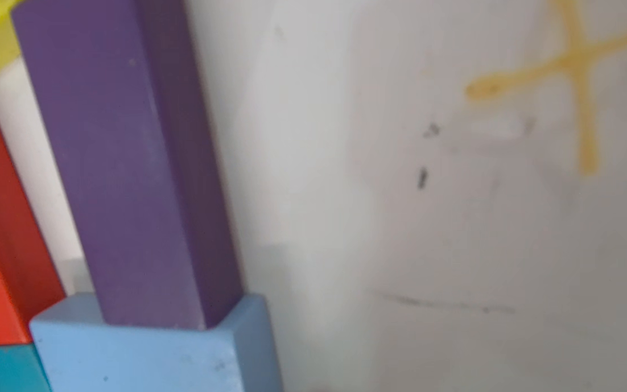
What's the length of the vector from the point at column 336, row 168 to the point at column 313, row 289, in inches? A rough figure will do.
1 in
quick q: the point at column 336, row 168 under 2 in from the cam?
no
Is it more than 1 in from the camera to the point at column 82, row 75?
yes
depth from camera for the point at column 4, row 159
[inches] A rough figure will do.
4 in
